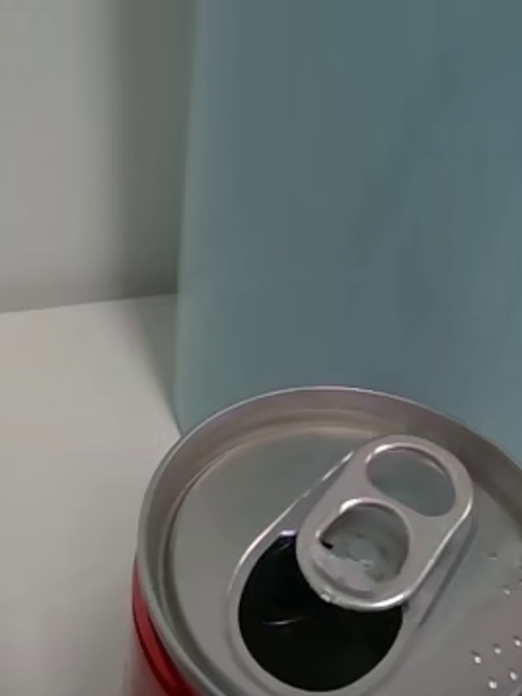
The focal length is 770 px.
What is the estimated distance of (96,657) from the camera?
177 mm

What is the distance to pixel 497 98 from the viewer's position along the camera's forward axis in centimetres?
12.9

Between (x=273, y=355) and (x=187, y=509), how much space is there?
0.318ft

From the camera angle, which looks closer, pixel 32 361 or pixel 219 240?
pixel 219 240

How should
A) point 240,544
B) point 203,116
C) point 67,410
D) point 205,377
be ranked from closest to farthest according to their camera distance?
point 240,544, point 203,116, point 205,377, point 67,410

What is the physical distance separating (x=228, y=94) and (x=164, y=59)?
0.096 metres

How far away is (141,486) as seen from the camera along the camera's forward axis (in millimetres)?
221

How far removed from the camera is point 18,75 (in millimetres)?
235

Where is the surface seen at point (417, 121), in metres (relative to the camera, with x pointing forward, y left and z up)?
(0.136, -0.028, 0.040)

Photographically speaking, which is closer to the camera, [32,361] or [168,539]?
[168,539]

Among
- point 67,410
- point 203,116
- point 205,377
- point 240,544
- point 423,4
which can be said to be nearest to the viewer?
point 240,544

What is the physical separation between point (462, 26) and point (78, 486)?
155 millimetres

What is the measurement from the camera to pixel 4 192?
0.255 m

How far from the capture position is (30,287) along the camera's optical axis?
0.281 metres

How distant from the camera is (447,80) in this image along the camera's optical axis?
130 mm

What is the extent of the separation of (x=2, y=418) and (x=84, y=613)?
0.074 m

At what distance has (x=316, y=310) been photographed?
0.169 meters

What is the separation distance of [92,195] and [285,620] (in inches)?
8.40

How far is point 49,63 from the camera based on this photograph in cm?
23.6

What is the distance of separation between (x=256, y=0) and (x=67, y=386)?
5.65 inches

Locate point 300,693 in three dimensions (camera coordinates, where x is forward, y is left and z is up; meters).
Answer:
(0.073, -0.004, -0.034)

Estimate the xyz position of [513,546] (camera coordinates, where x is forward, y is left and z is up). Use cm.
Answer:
(8.9, -3.0, -2.3)
